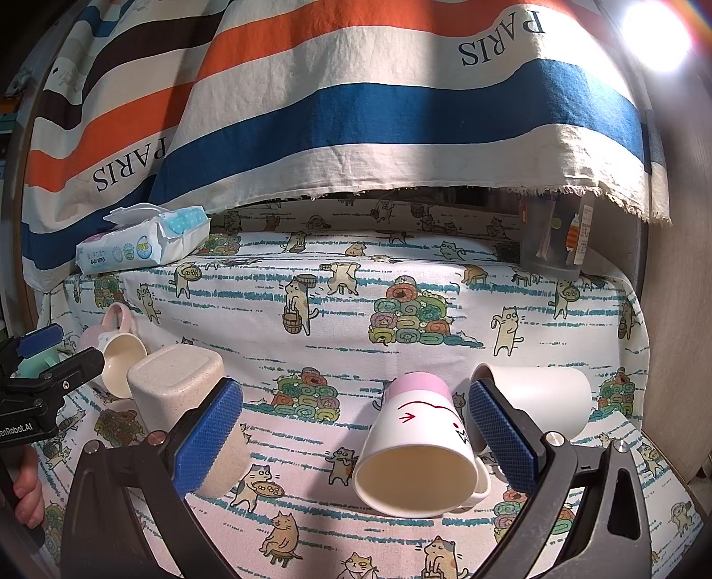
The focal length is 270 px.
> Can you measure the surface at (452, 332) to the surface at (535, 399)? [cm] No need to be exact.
10 cm
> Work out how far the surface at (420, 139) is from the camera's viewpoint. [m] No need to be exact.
0.23 m
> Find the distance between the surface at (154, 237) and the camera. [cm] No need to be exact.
24 cm
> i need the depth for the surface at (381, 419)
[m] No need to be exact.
0.17 m
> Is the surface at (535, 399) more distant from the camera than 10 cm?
yes
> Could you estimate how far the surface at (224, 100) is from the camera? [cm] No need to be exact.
23 cm
